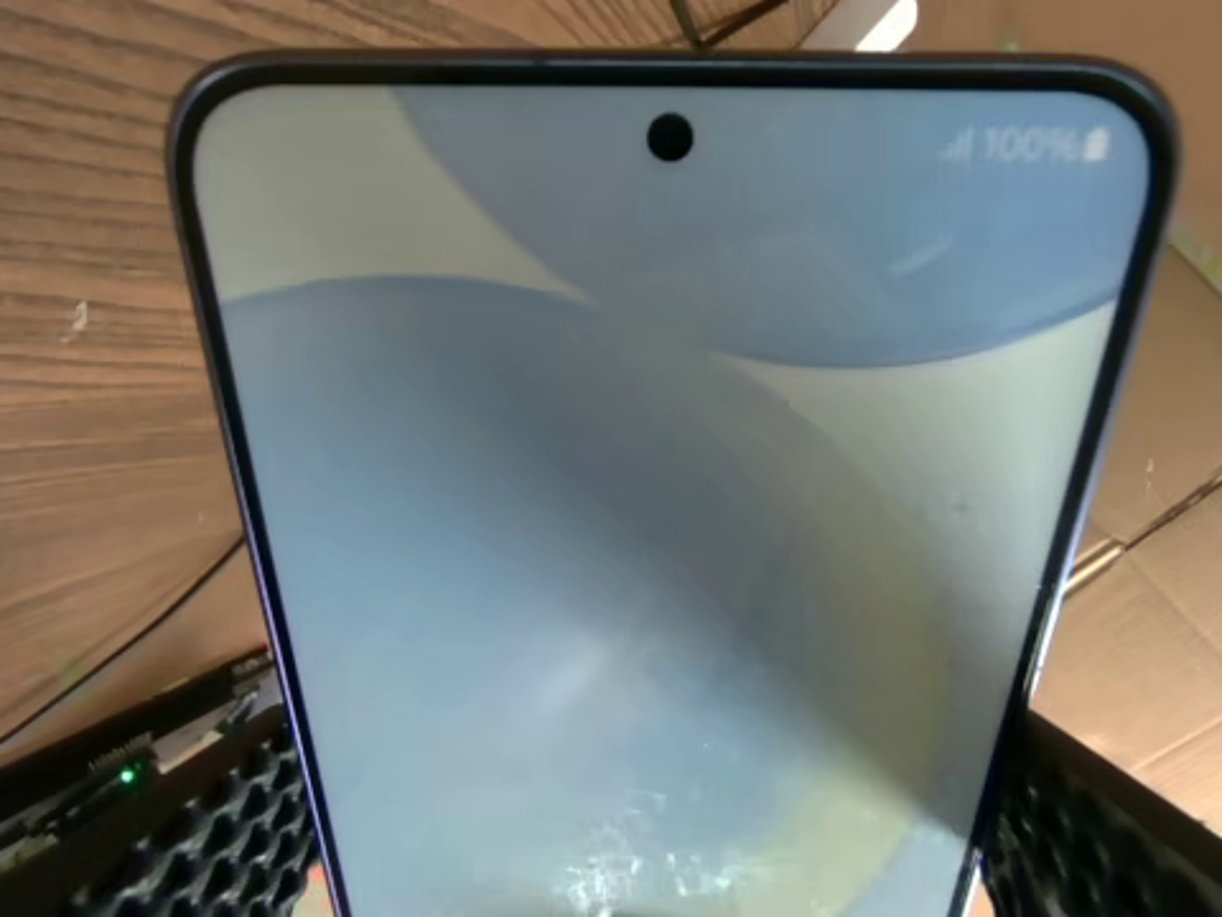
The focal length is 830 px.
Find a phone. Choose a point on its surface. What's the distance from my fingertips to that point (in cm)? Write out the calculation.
Where the fingertips would meet: at (620, 752), depth: about 9.5 cm
Phone: at (668, 319), depth: about 6.7 cm
Ahead = object depth - fingertip depth = 6.7 - 9.5 = -2.8 cm
Right of the fingertips: about 0.4 cm
Down from the fingertips: about -4.5 cm
Straight-line distance = sqrt(ahead^2 + right^2 + down^2) = sqrt((-2.8)^2 + 0.4^2 + (-4.5)^2) = 5.3 cm
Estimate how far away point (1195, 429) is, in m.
0.813
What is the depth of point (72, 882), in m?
0.064
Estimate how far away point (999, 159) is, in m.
0.061
